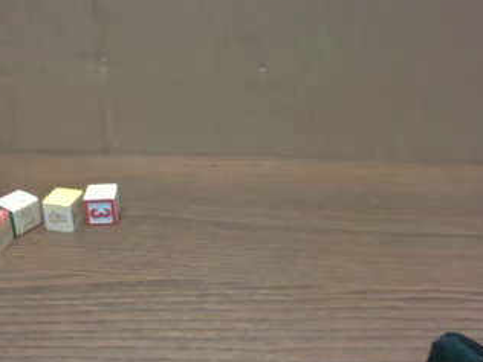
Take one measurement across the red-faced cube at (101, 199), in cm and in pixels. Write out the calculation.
True span ~ 3.9 cm
Edges: (100, 185), (103, 225)
Span in pixels = sqrt((103 - 100)**2 + (225 - 185)**2) = 40 px
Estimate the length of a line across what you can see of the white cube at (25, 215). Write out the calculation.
True span ~ 4.0 cm
Edges: (11, 193), (33, 228)
Span in pixels = sqrt((33 - 11)**2 + (228 - 193)**2) = 41 px
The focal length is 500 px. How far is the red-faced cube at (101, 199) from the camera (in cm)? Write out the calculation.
Distance from the camera = focal length * true span / span in pixels = 500 * 3.9 / 40 = 48.8 cm
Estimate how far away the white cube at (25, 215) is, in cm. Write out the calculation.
Distance from the camera = focal length * true span / span in pixels = 500 * 4.0 / 41 = 48.8 cm
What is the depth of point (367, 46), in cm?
55.4
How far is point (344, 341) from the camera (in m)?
0.34
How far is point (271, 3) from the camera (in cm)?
54.5
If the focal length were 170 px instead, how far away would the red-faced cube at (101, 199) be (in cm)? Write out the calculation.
Distance from the camera = focal length * true span / span in pixels = 170 * 3.9 / 40 = 16.6 cm
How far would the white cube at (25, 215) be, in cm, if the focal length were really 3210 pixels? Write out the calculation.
Distance from the camera = focal length * true span / span in pixels = 3210 * 4.0 / 41 = 313.2 cm
